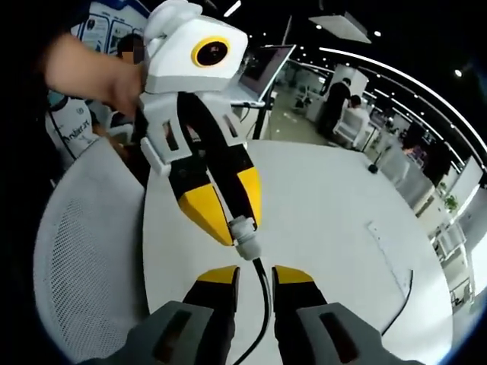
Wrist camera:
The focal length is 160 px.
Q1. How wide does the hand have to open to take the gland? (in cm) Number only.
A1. 1.6

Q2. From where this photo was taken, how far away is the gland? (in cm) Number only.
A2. 10.8

